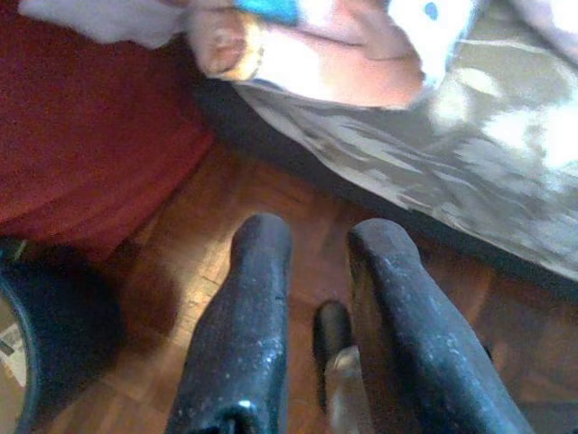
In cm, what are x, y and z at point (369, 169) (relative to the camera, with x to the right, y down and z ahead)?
(9.0, -5.8, 42.1)

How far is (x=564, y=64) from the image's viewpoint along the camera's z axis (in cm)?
25.9

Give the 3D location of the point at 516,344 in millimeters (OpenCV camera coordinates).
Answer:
(391, 216, 635)

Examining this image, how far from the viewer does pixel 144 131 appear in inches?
19.67

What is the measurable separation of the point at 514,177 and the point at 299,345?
0.460 m

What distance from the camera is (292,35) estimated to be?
9.87 inches

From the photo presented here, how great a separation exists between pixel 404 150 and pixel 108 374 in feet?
2.116

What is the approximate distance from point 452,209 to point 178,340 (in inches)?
20.29

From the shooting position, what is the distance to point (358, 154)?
1.295 feet

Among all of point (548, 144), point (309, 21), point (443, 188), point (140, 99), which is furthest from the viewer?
point (140, 99)

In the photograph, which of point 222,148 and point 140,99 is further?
point 222,148

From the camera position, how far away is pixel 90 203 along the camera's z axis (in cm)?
50.4

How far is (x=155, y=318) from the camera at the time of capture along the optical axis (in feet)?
2.210

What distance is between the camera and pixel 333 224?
66.1 cm

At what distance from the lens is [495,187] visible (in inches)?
13.23

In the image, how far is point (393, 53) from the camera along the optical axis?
0.777 feet

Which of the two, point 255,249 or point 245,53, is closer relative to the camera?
point 255,249

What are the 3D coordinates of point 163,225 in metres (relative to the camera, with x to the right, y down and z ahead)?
(-0.239, 0.010, 0.686)

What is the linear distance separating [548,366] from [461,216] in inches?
16.10

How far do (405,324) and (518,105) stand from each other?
0.923ft

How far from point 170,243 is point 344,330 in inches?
13.83

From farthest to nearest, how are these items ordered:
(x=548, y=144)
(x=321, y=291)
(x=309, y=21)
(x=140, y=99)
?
(x=321, y=291) > (x=140, y=99) > (x=548, y=144) > (x=309, y=21)
